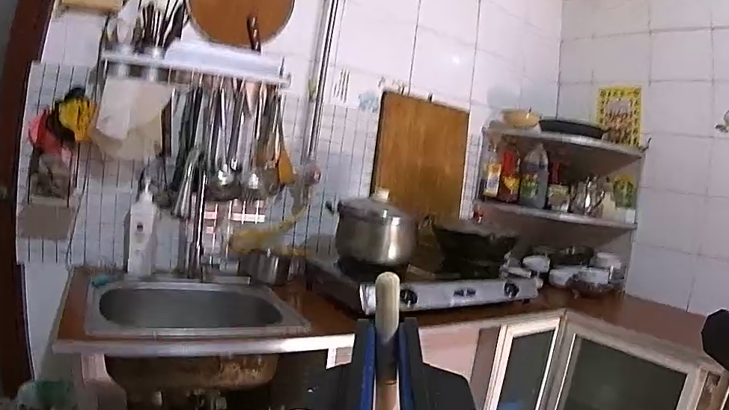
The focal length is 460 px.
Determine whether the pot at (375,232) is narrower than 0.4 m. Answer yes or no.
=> Yes
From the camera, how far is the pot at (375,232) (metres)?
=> 1.29 m
